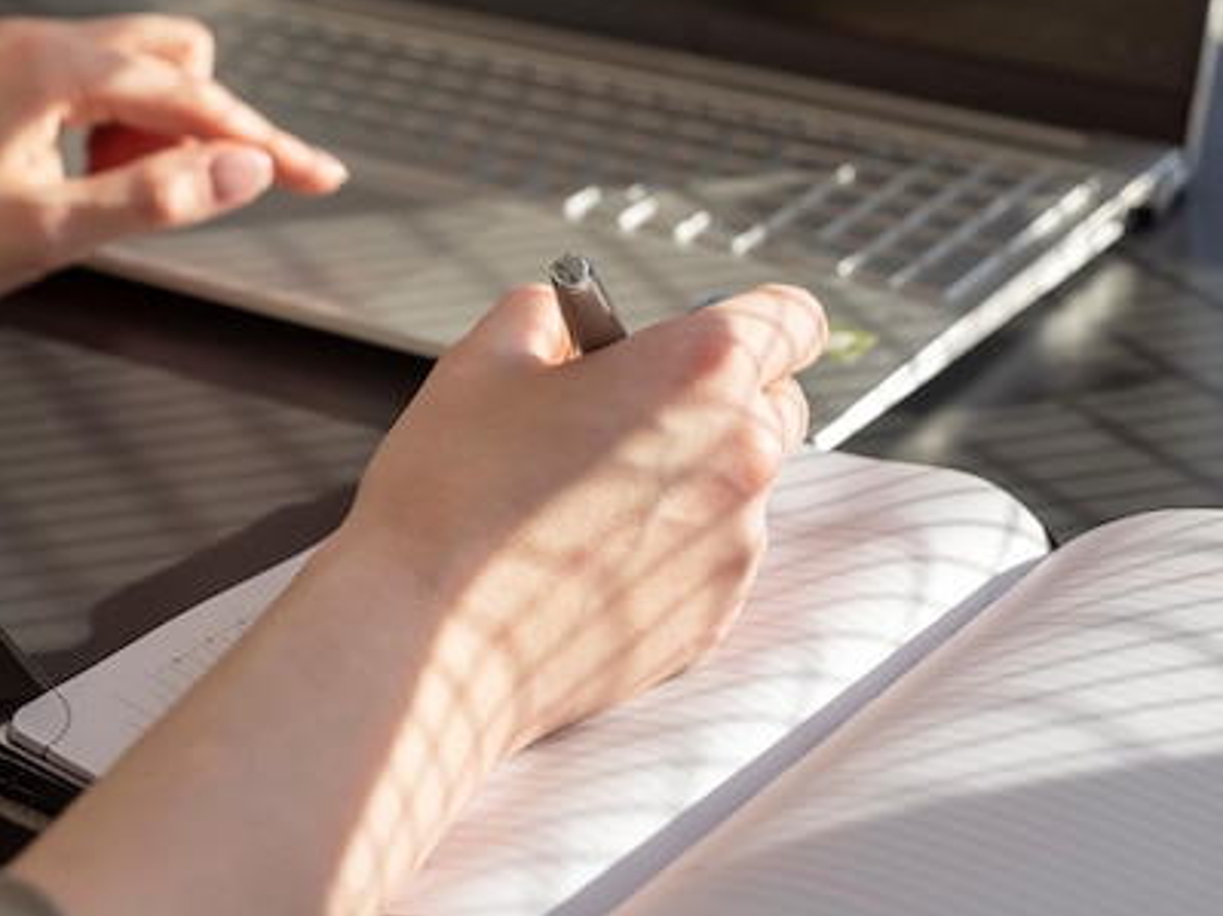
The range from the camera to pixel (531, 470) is 984 millimetres.
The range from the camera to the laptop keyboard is 1276 millimetres.
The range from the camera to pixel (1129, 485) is 1118 millimetres.
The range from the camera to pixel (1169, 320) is 1213 millimetres.
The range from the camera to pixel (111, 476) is 1137 millimetres.
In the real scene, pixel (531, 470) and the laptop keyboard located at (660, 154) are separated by 305 millimetres, point to point.
